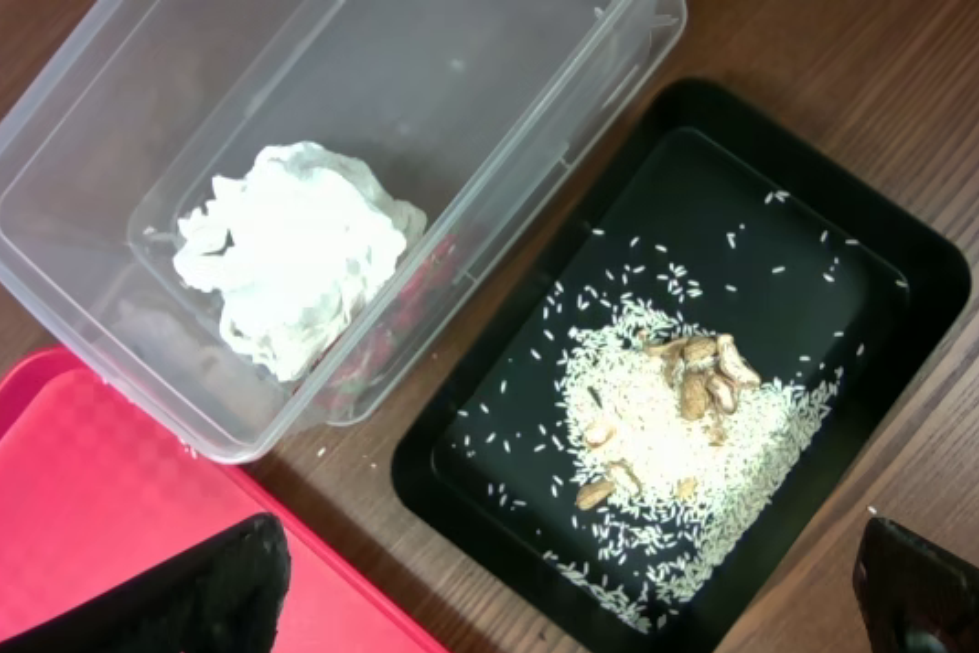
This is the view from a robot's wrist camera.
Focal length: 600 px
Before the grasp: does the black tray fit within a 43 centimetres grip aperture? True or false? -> True.
